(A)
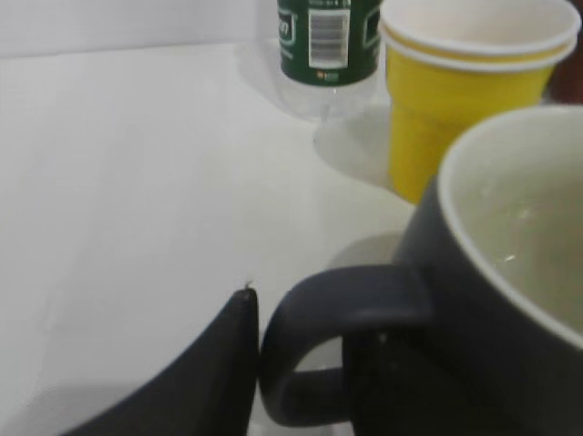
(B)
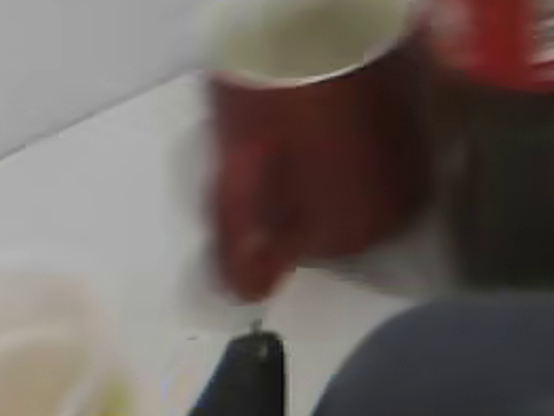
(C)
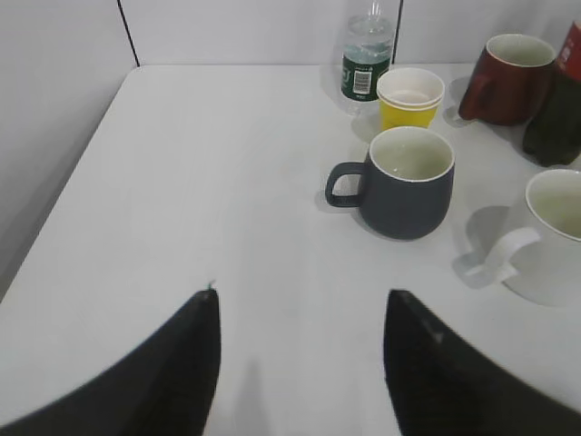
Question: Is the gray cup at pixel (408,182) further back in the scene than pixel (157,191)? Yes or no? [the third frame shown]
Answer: No.

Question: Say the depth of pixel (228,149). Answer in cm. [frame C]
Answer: 54.4 centimetres.

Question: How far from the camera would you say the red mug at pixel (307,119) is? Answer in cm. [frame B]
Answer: 33.0 centimetres.

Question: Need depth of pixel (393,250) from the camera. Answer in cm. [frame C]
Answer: 43.2 centimetres.

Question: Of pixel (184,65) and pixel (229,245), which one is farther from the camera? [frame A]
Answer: Pixel (184,65).

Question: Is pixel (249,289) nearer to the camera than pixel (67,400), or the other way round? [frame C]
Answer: Pixel (67,400).

